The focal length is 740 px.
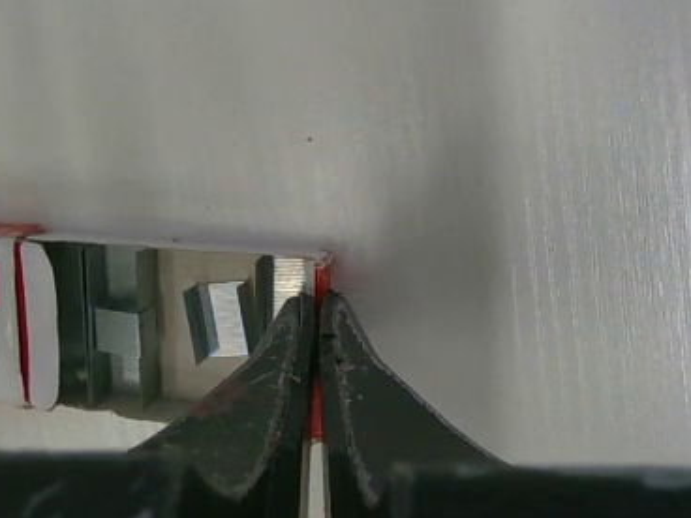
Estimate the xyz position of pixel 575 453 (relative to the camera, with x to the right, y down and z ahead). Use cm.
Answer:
(4.4, 3.7, 14.5)

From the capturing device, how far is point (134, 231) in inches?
6.27

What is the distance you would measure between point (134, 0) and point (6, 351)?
81mm

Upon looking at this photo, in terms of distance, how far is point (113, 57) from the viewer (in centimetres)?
15.2

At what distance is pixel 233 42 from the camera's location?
14.5 cm

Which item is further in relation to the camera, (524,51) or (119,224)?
(119,224)

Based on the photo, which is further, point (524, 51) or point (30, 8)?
point (30, 8)

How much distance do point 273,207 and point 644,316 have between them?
7.4 cm

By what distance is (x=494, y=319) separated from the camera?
5.64 inches

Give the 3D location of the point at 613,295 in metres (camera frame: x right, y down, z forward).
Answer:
(0.049, 0.007, 0.136)

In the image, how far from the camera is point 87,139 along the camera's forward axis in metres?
0.158

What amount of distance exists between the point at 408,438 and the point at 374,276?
68mm

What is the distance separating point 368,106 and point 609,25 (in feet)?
0.149

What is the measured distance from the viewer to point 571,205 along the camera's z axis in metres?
0.135

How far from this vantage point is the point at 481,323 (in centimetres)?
14.4

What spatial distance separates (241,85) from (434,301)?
58 mm

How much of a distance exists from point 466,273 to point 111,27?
0.293ft

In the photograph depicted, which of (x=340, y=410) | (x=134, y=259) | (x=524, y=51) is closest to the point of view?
(x=340, y=410)

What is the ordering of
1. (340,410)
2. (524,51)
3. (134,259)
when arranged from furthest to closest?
1. (134,259)
2. (524,51)
3. (340,410)

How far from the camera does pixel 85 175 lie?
6.29 inches

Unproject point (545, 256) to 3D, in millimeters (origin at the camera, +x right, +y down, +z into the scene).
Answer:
(37, -1, 138)

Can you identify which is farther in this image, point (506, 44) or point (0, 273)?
point (0, 273)

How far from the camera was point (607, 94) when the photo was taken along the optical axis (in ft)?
0.425
